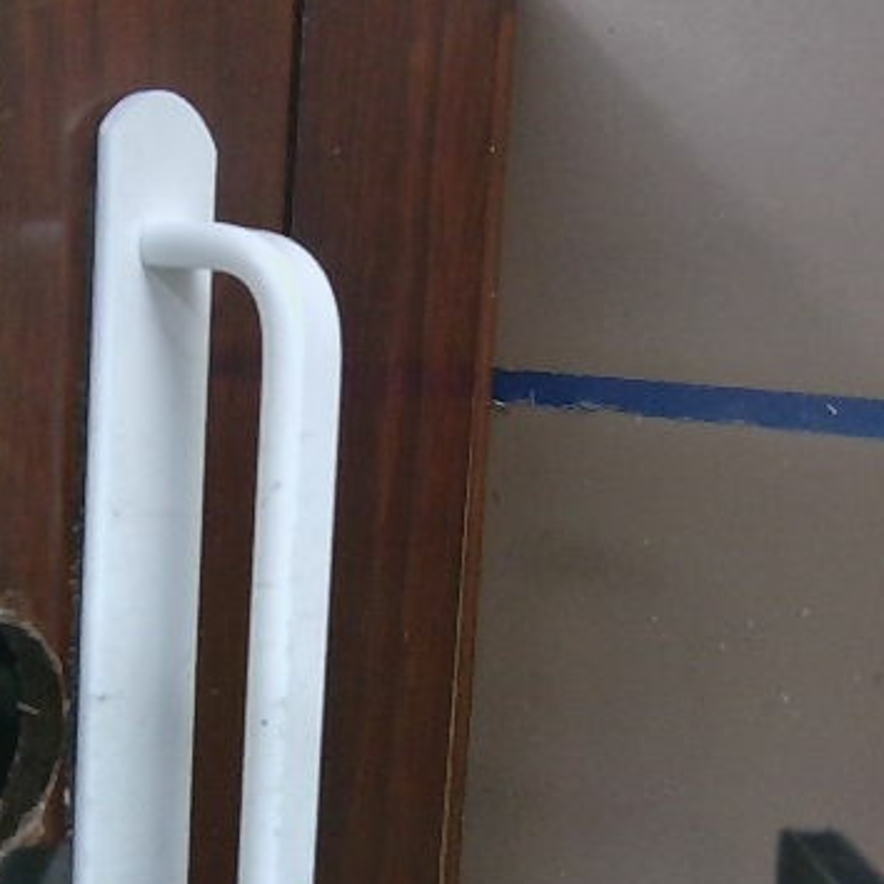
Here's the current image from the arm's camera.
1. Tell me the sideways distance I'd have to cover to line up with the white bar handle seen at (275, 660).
0.8 inches to the left
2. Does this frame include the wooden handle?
no
